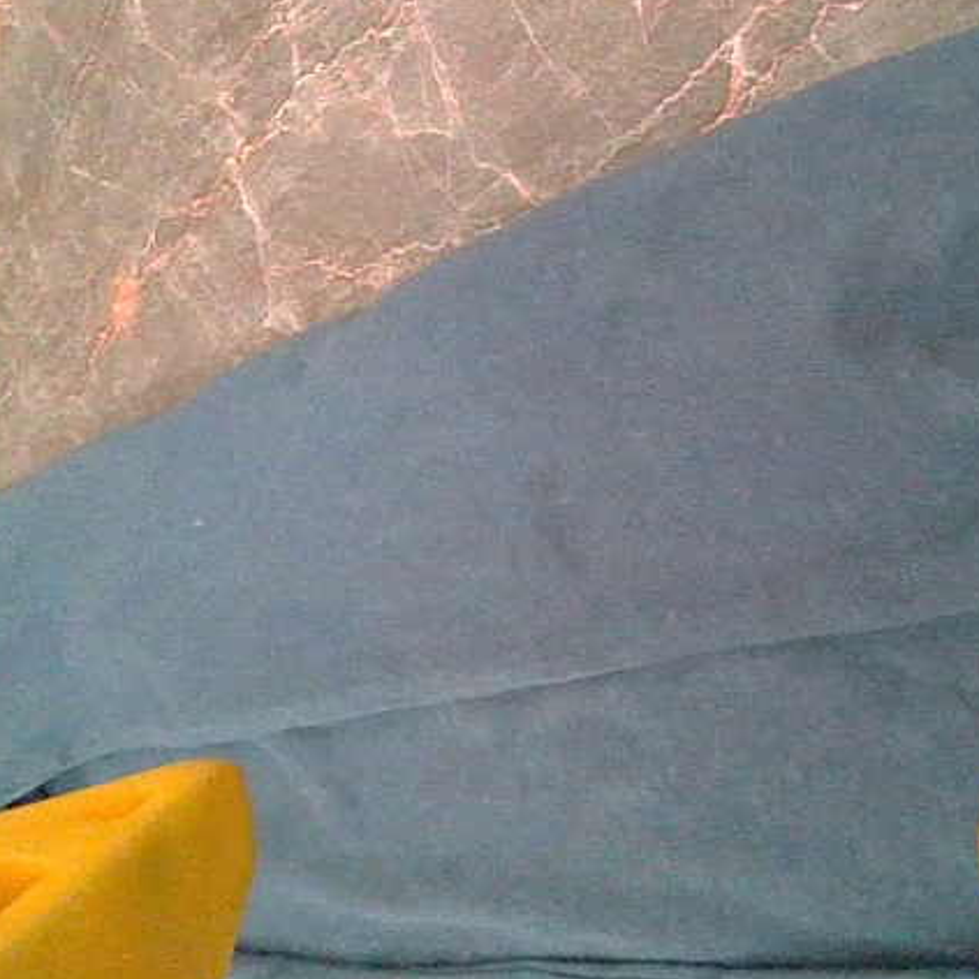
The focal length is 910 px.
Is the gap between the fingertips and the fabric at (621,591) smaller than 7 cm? no
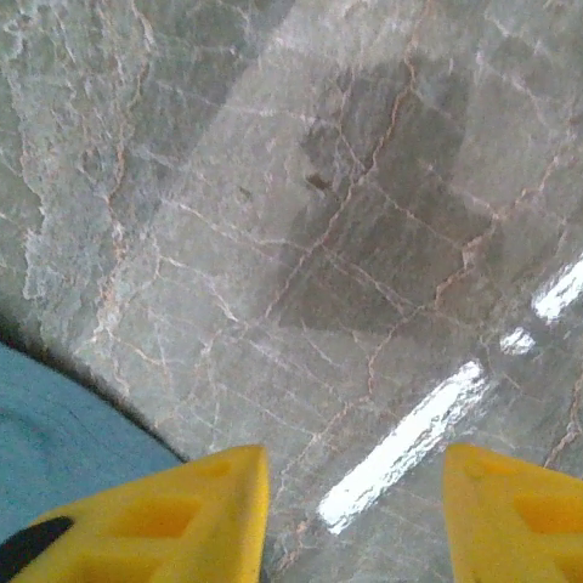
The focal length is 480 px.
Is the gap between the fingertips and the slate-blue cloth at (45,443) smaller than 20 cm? yes
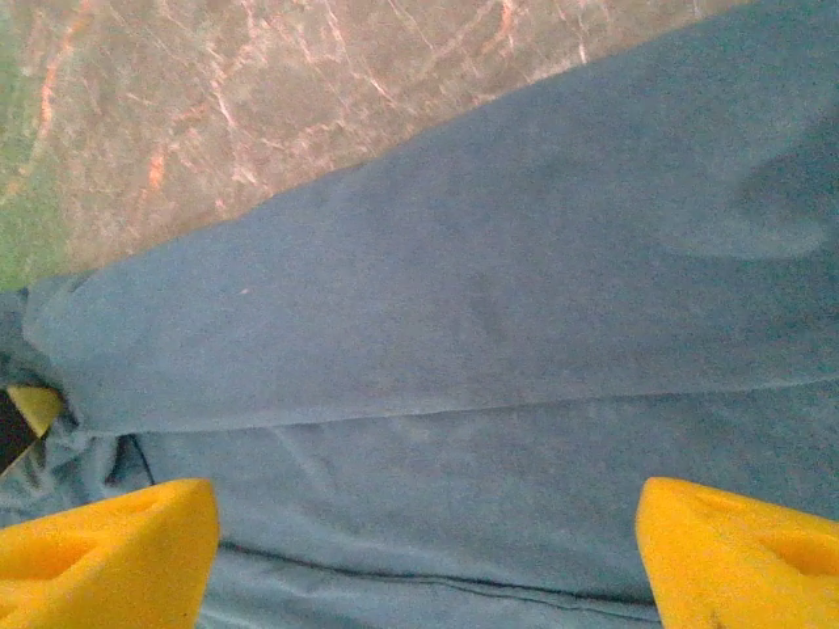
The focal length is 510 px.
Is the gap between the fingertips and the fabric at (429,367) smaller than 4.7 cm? no
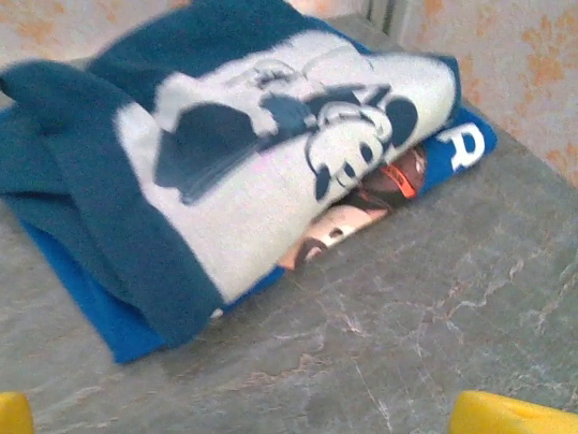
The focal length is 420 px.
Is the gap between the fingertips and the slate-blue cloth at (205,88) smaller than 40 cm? yes
